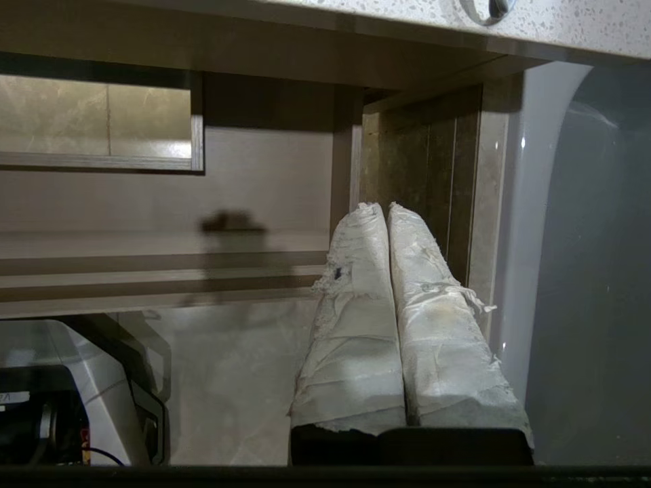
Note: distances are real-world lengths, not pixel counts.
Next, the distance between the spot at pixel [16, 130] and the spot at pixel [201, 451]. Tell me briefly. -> Somewhere around 90.2 centimeters.
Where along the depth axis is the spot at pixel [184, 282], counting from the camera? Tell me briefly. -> Its depth is about 71.1 centimeters.
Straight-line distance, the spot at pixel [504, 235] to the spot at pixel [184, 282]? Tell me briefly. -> Estimated: 51.1 centimeters.
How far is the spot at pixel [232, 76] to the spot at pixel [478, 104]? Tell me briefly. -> Close to 44.7 centimeters.
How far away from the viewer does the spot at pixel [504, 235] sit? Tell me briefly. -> I'd say 65.8 centimeters.
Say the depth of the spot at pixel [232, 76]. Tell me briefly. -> The camera is 81.2 centimeters from the spot at pixel [232, 76].
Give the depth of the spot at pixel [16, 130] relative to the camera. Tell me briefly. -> It's 73.1 centimeters away.
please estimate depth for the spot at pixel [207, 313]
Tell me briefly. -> Roughly 113.2 centimeters from the viewpoint.
